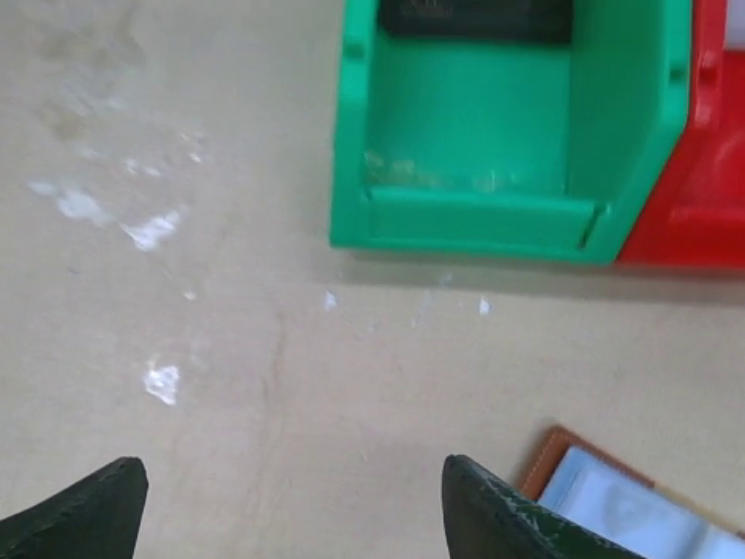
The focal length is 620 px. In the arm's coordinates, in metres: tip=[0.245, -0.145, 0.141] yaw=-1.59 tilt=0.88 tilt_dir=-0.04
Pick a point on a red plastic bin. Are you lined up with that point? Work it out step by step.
Red plastic bin: pixel (730, 149)
Going straight down, the gripper lands at: (297, 436)
Offset right in the picture ~ 0.201 m
Offset up in the picture ~ 0.133 m
Picture right, in the arm's axes = (cos(yaw), sin(yaw)) = (cos(-1.59), sin(-1.59)) = (-0.019, -1.000)
Picture up, in the arm's axes = (-sin(yaw), cos(yaw)) = (1.000, -0.019)
Move = offset right * picture right + offset up * picture up = 0.201 * (-0.019, -1.000) + 0.133 * (1.000, -0.019) = (0.129, -0.204) m
New position = tip + move = (0.245, -0.145) + (0.129, -0.204) = (0.374, -0.349) m
Distance to move = sqrt(0.129**2 + (-0.204)**2) = 0.241 m
Lined up (within 0.02 m)? 0.241 >= 0.02, so no
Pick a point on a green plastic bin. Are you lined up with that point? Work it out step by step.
Green plastic bin: pixel (480, 147)
Going straight down, the gripper lands at: (297, 436)
Offset right in the picture ~ 0.084 m
Offset up in the picture ~ 0.133 m
Picture right, in the arm's axes = (cos(yaw), sin(yaw)) = (cos(-1.59), sin(-1.59)) = (-0.019, -1.000)
Picture up, in the arm's axes = (-sin(yaw), cos(yaw)) = (1.000, -0.019)
Move = offset right * picture right + offset up * picture up = 0.084 * (-0.019, -1.000) + 0.133 * (1.000, -0.019) = (0.131, -0.087) m
New position = tip + move = (0.245, -0.145) + (0.131, -0.087) = (0.376, -0.232) m
Distance to move = sqrt(0.131**2 + (-0.087)**2) = 0.157 m
Lined up (within 0.02 m)? 0.157 >= 0.02, so no
